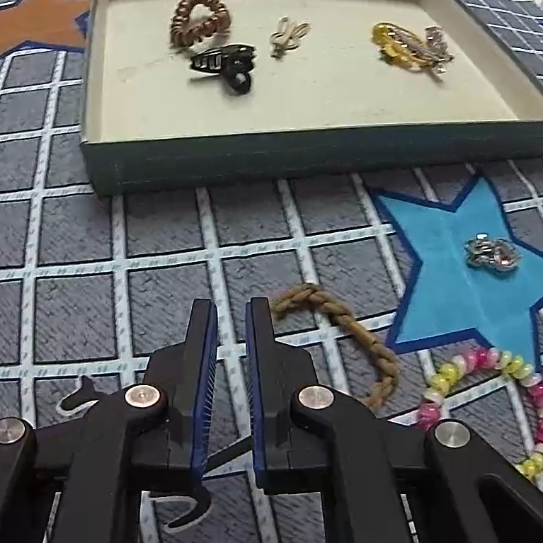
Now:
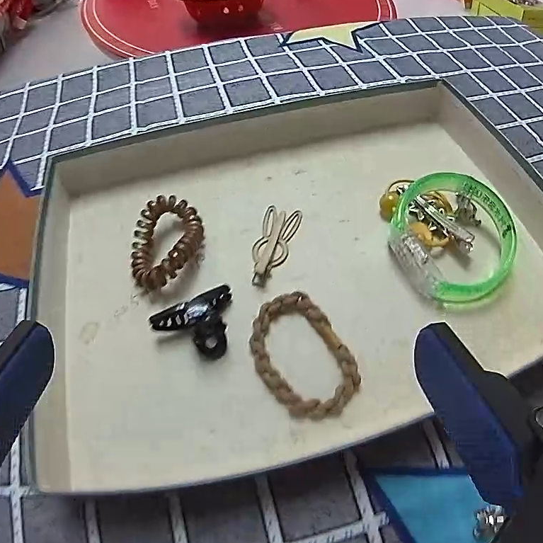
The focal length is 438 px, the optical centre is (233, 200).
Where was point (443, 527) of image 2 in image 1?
[440, 247]
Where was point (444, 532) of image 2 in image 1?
[441, 251]
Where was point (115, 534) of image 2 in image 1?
[143, 225]
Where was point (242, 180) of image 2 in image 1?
[260, 2]
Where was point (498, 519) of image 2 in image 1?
[485, 251]
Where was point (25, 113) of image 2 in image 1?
out of view
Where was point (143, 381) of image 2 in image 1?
[177, 106]
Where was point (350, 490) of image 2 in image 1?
[358, 203]
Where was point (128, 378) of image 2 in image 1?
[163, 103]
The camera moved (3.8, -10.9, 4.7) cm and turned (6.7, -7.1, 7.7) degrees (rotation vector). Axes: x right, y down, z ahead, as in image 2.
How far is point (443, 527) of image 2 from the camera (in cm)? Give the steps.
In image 1: (440, 247)
Lens distortion: too large to triangulate
Depth ≈ 13.1 cm
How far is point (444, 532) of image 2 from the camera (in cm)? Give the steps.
In image 1: (441, 251)
Lens distortion: too large to triangulate
Depth ≈ 12.9 cm
